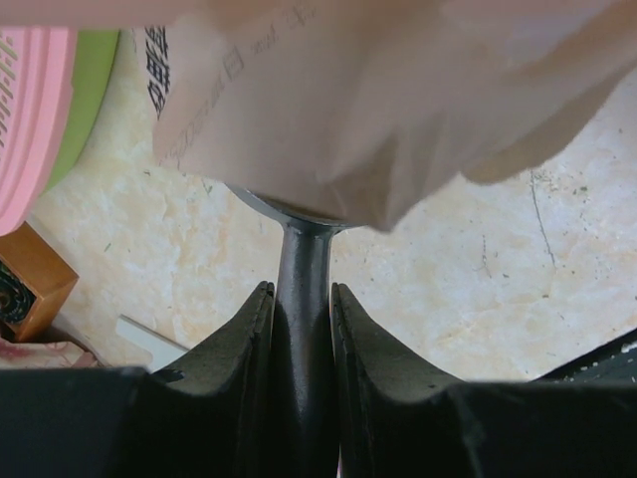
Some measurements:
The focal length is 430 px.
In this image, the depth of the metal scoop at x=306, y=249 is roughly 12.8 centimetres.
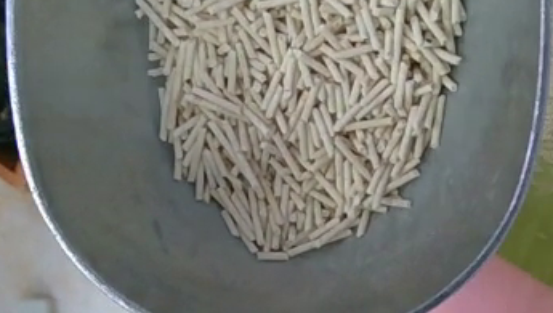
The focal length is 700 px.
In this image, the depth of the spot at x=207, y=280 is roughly 12.1 centimetres.
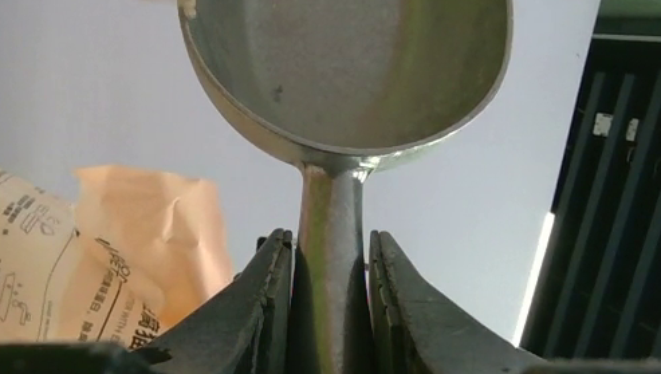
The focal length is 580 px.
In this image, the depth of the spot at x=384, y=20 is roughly 16.5 centimetres.
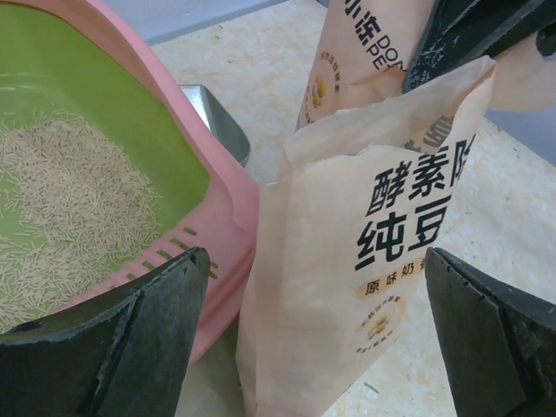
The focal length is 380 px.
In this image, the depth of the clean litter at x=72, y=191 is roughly 35.0 centimetres.
